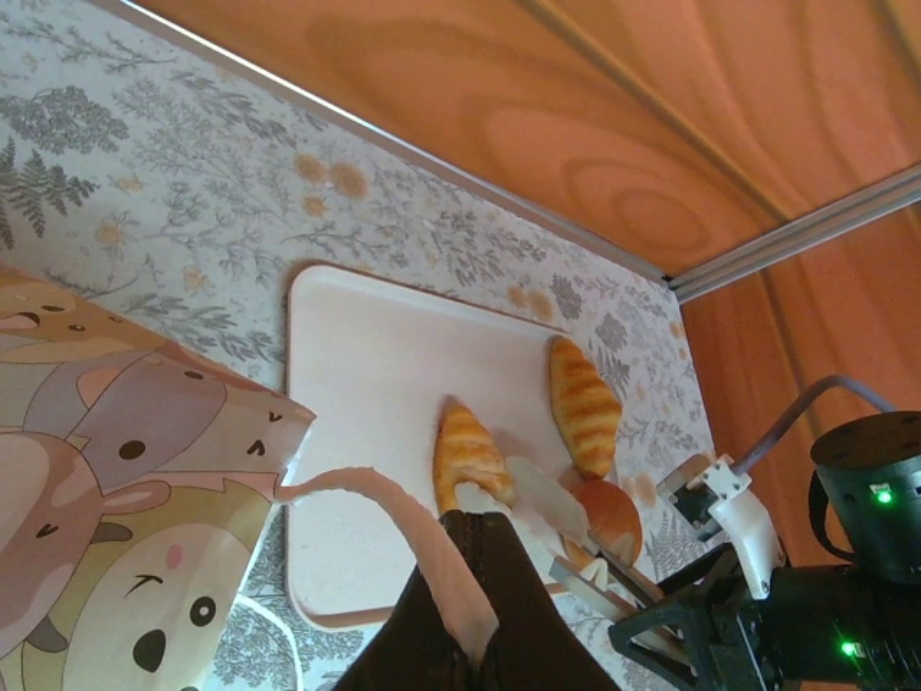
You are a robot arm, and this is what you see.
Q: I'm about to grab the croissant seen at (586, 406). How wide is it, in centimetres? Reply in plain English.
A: The span of the croissant seen at (586, 406) from edge to edge is 7 centimeters.
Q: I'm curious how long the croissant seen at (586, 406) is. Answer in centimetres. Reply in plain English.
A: The actual length of the croissant seen at (586, 406) is close to 15 centimeters.
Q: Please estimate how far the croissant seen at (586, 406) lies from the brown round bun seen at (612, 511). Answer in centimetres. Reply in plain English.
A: Taking depth into account, the croissant seen at (586, 406) and the brown round bun seen at (612, 511) are 11 centimeters apart.
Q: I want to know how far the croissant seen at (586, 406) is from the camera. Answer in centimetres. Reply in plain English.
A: The croissant seen at (586, 406) appears at a camera distance of 57 centimeters.
